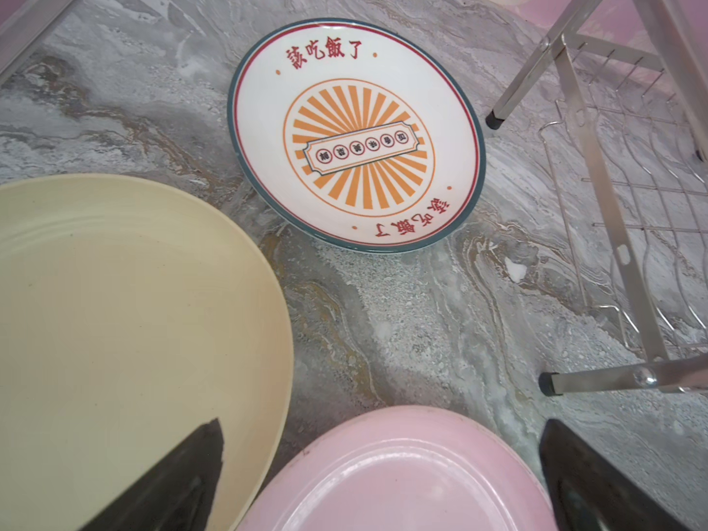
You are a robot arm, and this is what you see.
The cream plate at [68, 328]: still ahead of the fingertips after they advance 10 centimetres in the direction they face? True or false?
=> False
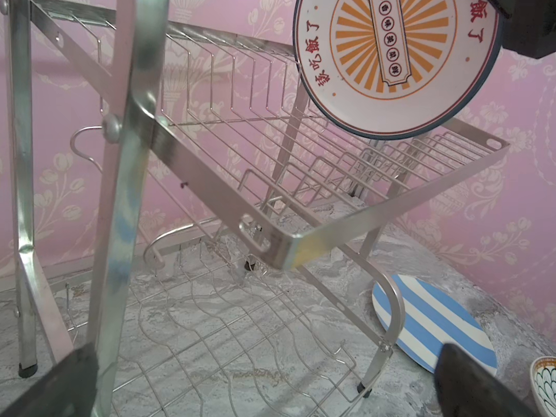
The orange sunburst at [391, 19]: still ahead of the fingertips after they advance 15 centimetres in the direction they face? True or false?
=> True
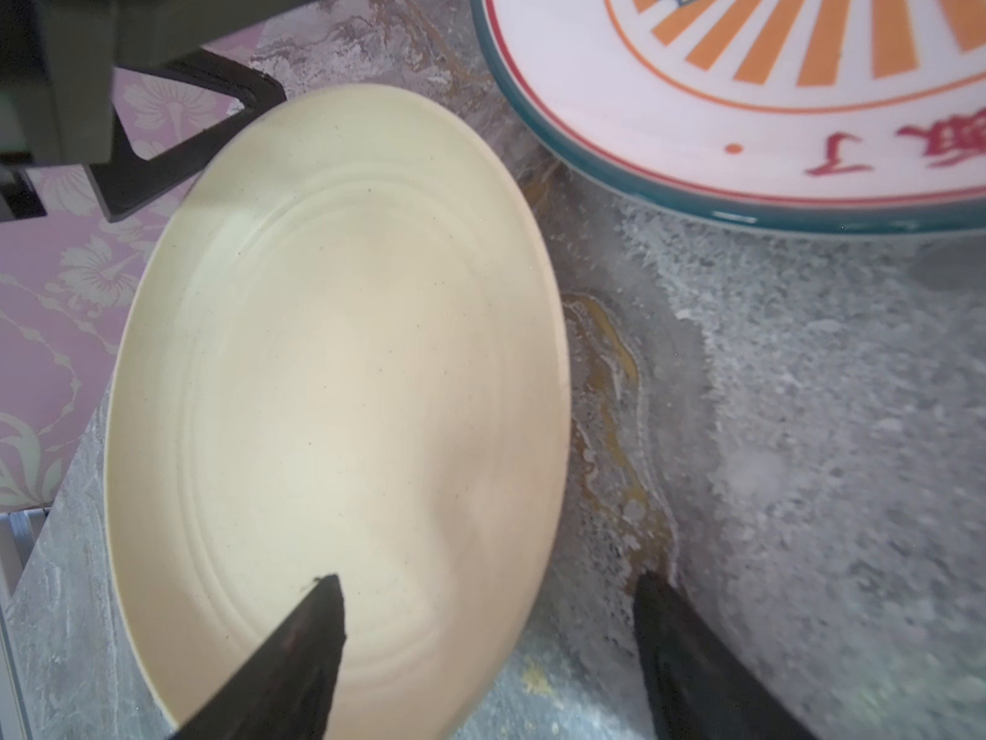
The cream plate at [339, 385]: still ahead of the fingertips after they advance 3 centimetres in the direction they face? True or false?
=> True
